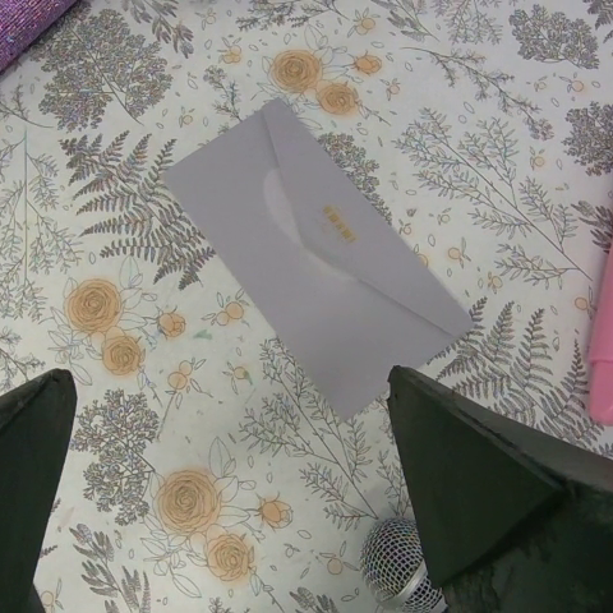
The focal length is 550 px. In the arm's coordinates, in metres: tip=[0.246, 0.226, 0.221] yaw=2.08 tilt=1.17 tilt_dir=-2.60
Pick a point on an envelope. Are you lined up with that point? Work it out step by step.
Envelope: at (364, 316)
Where the gripper would land if lowered vertically: (256, 437)
Gap right in the picture ≈ 0.074 m
Gap up in the picture ≈ 0.079 m
Picture right, in the arm's axes = (cos(yaw), sin(yaw)) = (cos(2.08), sin(2.08)) = (-0.487, 0.873)
Picture up, in the arm's axes = (-sin(yaw), cos(yaw)) = (-0.873, -0.487)
Move = gap right × picture right + gap up × picture up = 0.074 × (-0.487, 0.873) + 0.079 × (-0.873, -0.487) = (-0.105, 0.026) m
New position = tip + move = (0.246, 0.226) + (-0.105, 0.026) = (0.141, 0.252) m
Length of the move = √((-0.105)² + 0.026²) = 0.108 m
Lined up (within 0.02 m)? 0.108 ≥ 0.02, so no
